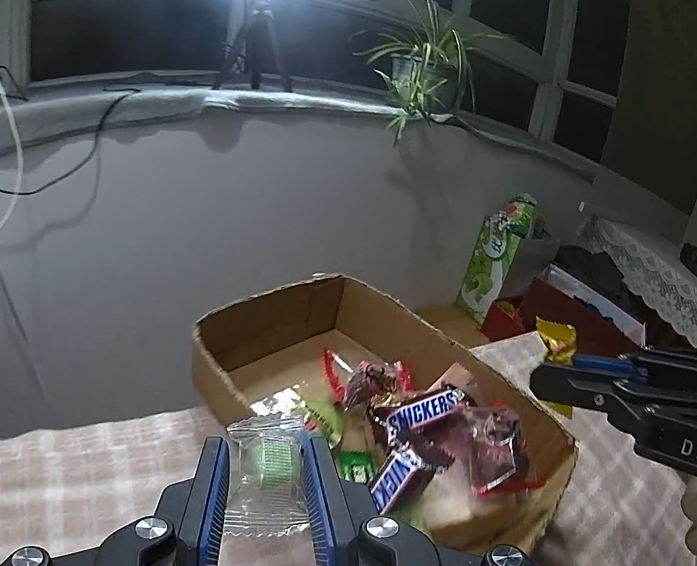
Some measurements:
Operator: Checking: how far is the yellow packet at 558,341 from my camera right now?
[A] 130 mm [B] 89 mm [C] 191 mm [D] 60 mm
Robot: [C] 191 mm
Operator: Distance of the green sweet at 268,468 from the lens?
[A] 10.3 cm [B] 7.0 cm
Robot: [A] 10.3 cm
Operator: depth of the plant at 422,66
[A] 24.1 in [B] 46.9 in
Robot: [A] 24.1 in
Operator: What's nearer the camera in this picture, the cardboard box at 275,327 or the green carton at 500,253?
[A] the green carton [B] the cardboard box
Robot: [B] the cardboard box
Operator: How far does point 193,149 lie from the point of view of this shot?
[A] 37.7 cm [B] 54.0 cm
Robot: [B] 54.0 cm
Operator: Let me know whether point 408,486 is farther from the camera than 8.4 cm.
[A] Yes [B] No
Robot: [A] Yes
